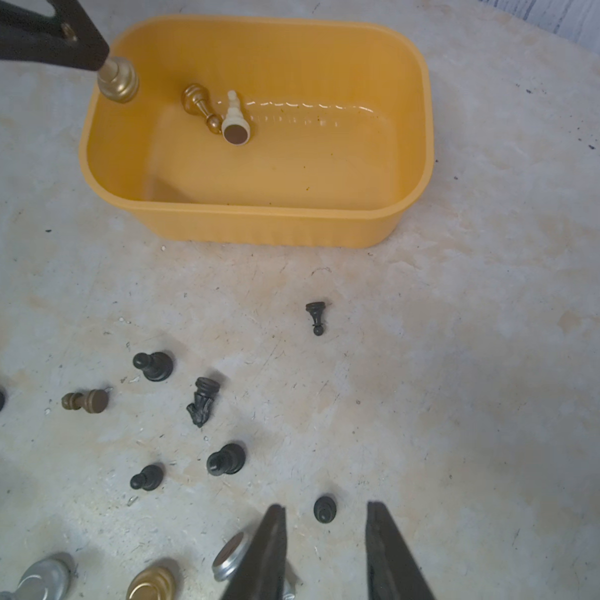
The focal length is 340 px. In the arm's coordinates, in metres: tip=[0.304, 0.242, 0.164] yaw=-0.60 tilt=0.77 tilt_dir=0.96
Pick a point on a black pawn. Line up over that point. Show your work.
Black pawn: pixel (324, 506)
Going straight down, the gripper lands at: (328, 457)
Error right in the image ~ -0.002 m
Error up in the image ~ -0.028 m
Image right, in the arm's axes = (cos(yaw), sin(yaw)) = (cos(-0.60), sin(-0.60)) = (0.825, -0.565)
Image up, in the arm's axes = (-sin(yaw), cos(yaw)) = (0.565, 0.825)
Move = error right * image right + error up * image up = -0.002 * (0.825, -0.565) + (-0.028) * (0.565, 0.825) = (-0.017, -0.022) m
New position = tip + move = (0.304, 0.242) + (-0.017, -0.022) = (0.287, 0.220) m
Length of the move = sqrt((-0.017)**2 + (-0.022)**2) = 0.028 m
Already lined up (within 0.02 m)? 0.028 >= 0.02, so no
